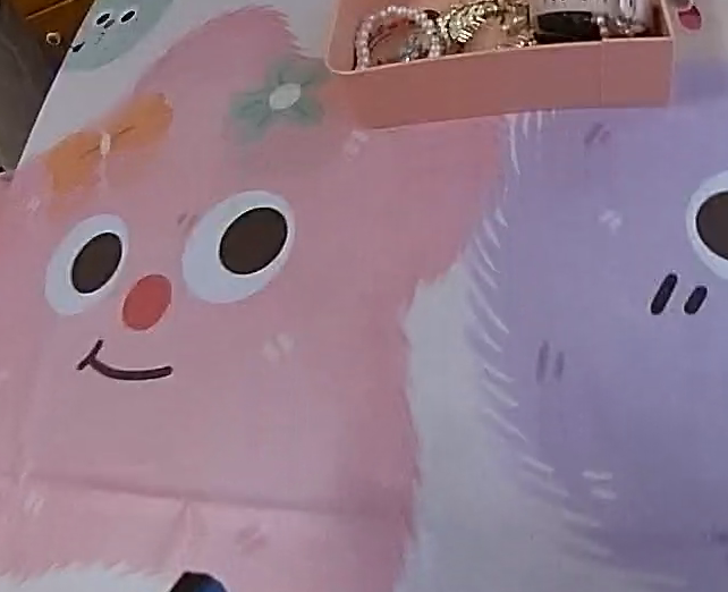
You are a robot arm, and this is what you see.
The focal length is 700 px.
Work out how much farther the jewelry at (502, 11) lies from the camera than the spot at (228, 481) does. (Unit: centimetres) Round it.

about 8 centimeters

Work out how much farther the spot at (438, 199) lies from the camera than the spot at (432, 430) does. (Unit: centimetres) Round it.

about 5 centimeters

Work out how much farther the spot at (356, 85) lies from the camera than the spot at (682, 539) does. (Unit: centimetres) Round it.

about 11 centimeters

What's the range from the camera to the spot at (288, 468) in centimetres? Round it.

about 31 centimeters

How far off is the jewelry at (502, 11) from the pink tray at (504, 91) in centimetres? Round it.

about 8 centimeters

